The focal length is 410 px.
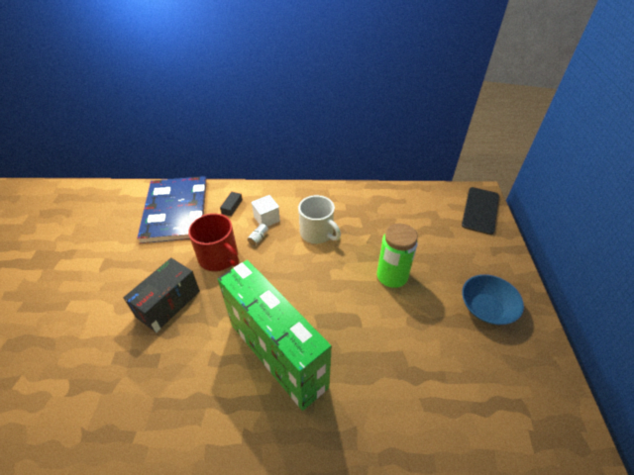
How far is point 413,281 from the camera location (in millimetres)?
866

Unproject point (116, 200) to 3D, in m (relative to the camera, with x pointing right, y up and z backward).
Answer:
(-0.513, 0.095, -1.039)

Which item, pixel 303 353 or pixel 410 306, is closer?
pixel 303 353

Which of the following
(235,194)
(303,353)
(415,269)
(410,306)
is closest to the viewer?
(303,353)

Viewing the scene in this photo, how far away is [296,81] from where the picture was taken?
122.4cm

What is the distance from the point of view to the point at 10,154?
1.437 metres

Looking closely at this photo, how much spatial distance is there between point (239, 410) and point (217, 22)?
981 mm

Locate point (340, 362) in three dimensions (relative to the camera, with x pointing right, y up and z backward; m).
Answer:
(0.043, -0.229, -0.742)

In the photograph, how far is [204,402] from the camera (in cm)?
69.4

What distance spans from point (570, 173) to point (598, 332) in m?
0.326

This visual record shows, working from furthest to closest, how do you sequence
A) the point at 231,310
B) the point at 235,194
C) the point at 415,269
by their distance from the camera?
the point at 235,194
the point at 415,269
the point at 231,310

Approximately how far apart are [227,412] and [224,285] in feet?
0.706

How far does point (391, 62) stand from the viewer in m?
1.179

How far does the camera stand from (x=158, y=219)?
0.968 metres

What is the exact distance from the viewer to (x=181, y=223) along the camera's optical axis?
95.9 cm

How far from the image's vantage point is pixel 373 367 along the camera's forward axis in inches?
28.96

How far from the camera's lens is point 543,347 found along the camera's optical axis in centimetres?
76.2

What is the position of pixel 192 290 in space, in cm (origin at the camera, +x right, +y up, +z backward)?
(-25.2, -10.7, -82.4)

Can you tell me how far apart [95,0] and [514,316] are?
1.267 meters

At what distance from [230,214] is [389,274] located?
16.51 inches

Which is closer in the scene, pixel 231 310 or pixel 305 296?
pixel 231 310

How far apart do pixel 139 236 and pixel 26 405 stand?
0.386m

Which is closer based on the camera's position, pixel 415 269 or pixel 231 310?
pixel 231 310
